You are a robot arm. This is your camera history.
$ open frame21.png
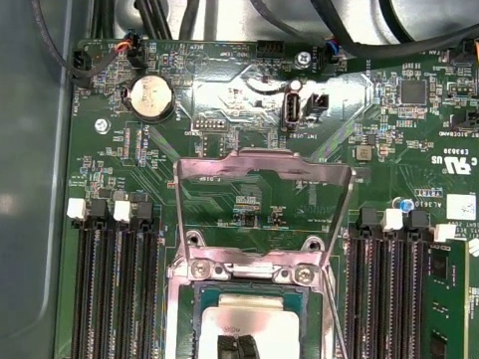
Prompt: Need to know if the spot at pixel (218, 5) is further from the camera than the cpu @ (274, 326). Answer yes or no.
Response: yes

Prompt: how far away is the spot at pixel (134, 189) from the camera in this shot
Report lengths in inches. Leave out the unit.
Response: 7.2

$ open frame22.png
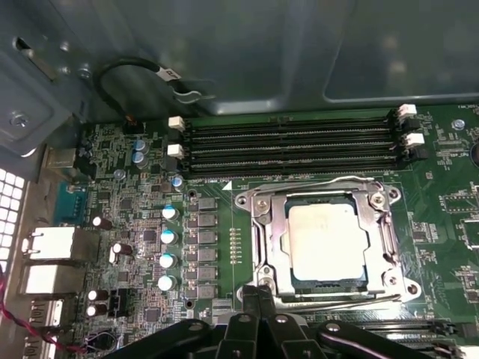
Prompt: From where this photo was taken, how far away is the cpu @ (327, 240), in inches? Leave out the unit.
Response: 6.6

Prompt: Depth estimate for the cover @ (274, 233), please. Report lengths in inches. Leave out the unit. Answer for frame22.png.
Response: 6.8

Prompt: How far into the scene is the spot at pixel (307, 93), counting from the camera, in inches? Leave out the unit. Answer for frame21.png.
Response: 7.4

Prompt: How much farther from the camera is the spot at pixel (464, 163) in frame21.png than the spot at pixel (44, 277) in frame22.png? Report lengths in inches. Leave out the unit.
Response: 1.4

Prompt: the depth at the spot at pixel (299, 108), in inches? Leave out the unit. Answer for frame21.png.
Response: 7.0

